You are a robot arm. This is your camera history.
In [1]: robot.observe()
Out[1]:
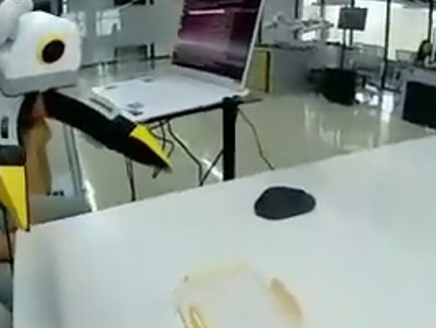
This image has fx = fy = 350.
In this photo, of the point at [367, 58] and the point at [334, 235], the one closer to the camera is the point at [334, 235].
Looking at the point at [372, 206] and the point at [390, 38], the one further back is the point at [390, 38].
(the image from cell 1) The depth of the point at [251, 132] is 3.46 meters.
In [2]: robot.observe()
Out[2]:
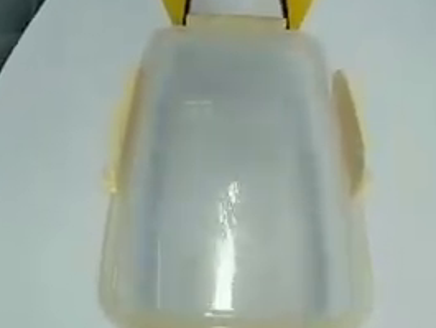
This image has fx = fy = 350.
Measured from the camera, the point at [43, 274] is 0.20 meters away.
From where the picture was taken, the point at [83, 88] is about 0.27 meters away.
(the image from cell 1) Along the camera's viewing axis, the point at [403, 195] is 0.60 meters out.
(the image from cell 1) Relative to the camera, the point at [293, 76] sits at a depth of 4.94 meters.
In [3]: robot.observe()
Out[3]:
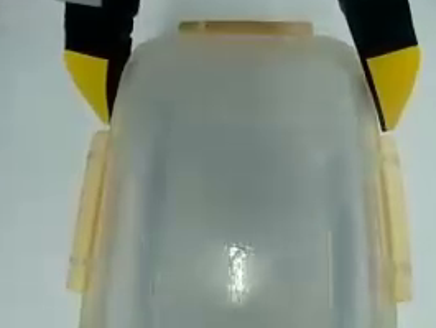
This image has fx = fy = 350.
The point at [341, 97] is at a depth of 0.15 meters.
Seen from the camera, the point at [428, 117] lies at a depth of 0.21 meters.
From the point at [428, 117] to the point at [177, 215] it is 0.19 meters.
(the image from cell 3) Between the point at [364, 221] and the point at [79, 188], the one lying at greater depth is the point at [79, 188].
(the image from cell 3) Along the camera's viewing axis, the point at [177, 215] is 0.13 meters out.
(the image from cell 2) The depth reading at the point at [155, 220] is 0.20 meters.
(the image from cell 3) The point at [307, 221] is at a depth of 0.13 meters.
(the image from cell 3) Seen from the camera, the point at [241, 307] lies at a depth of 0.12 meters.
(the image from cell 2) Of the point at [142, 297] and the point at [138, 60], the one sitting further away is the point at [138, 60].
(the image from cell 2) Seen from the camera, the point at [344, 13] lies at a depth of 0.33 meters.
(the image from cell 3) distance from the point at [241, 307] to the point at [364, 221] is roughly 0.06 meters
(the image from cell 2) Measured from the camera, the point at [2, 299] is 0.18 meters away.
